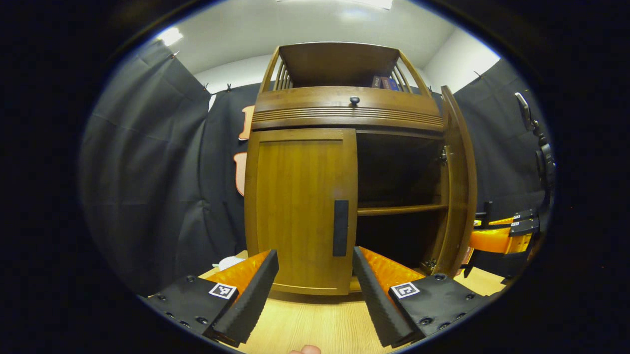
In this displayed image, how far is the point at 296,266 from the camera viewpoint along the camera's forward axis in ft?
1.22

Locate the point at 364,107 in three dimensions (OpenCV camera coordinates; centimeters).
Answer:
(13.6, -21.7, 38.5)

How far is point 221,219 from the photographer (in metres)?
0.96

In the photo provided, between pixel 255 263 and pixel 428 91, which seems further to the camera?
pixel 428 91

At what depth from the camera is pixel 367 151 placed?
1.666 feet

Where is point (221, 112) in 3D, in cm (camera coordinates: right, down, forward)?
(-74.2, -58.6, 100.8)

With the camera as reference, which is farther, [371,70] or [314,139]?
[371,70]

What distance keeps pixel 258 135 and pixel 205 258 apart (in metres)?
1.04

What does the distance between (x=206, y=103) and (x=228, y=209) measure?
99.8 cm

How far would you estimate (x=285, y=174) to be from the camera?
1.264ft

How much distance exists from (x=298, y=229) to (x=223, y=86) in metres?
1.50

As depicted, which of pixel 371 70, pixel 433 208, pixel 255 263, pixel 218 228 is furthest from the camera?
pixel 218 228

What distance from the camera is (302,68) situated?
719 millimetres

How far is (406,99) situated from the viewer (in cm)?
37.4

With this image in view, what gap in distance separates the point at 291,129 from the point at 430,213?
0.53 m

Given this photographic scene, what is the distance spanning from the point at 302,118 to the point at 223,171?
2.862 ft

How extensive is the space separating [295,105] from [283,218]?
0.35 m

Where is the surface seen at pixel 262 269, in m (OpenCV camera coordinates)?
(-0.041, 0.083, 0.102)

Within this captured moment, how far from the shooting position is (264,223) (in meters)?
0.38

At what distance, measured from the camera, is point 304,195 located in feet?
1.24

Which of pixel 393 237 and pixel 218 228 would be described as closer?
pixel 393 237

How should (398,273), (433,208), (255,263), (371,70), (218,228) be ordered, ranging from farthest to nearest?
(218,228)
(371,70)
(433,208)
(255,263)
(398,273)

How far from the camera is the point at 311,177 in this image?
1.245 feet
